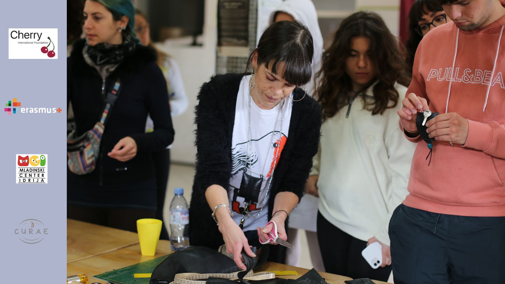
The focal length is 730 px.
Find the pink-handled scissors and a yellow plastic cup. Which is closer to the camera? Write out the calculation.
Pink-handled scissors: pixel (275, 237), depth ≈ 224.4 cm
Yellow plastic cup: pixel (148, 235), depth ≈ 249.0 cm
Compare the depths: 224.4 < 249.0
Closer: pink-handled scissors
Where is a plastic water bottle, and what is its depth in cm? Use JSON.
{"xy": [179, 221], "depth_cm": 258.1}
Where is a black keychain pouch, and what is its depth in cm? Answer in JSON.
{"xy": [424, 132], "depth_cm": 217.7}
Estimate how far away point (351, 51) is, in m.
2.783
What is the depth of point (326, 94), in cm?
287.6
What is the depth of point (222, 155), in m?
2.343
